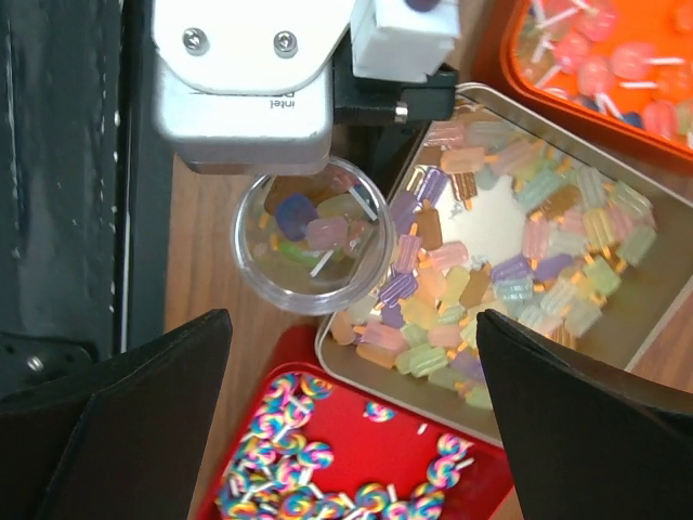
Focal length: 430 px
Would the spot at pixel (397, 307) be farther from the viewpoint than the spot at pixel (414, 460)?
A. No
B. Yes
Answer:
A. No
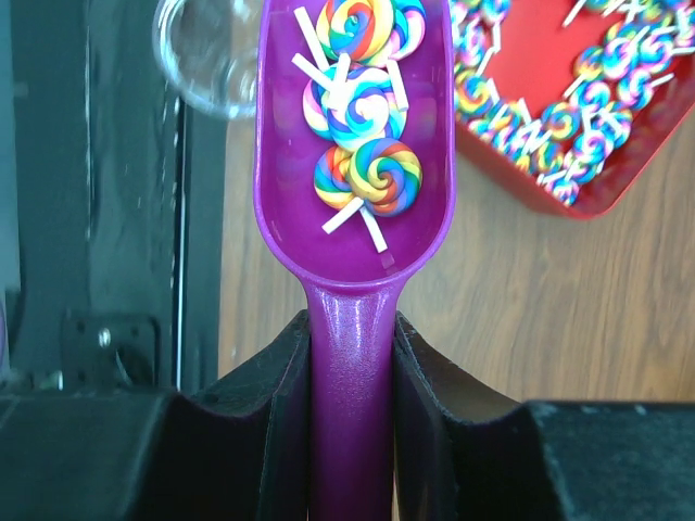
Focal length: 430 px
Would the spot at pixel (579, 366) be farther from the viewpoint than the spot at pixel (575, 33)?
A. No
B. Yes
Answer:
B. Yes
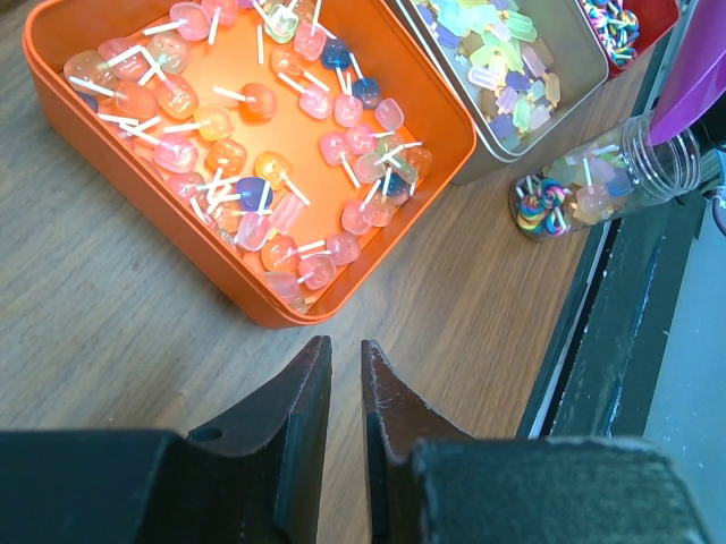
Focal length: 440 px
Would the spot at pixel (38, 212) be farther from the viewpoint than the spot at pixel (558, 167)?
A. Yes
B. No
Answer:
B. No
